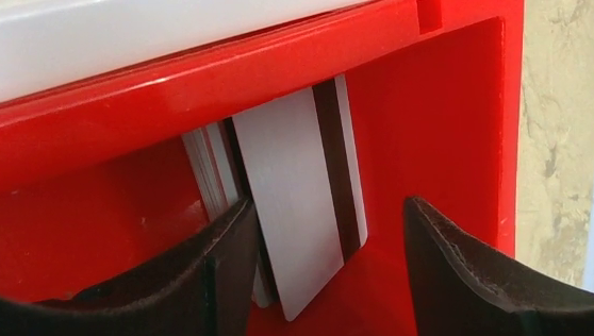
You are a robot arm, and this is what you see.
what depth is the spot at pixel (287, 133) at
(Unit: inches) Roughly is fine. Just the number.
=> 6
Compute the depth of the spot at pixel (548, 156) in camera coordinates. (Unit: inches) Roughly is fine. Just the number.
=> 12
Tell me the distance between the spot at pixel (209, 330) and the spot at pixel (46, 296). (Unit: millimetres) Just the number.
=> 78
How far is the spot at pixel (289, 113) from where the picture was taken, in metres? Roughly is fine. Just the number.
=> 0.15
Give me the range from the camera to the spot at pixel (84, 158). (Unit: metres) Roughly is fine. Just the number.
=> 0.06
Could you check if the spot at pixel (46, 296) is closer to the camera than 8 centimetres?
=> No.
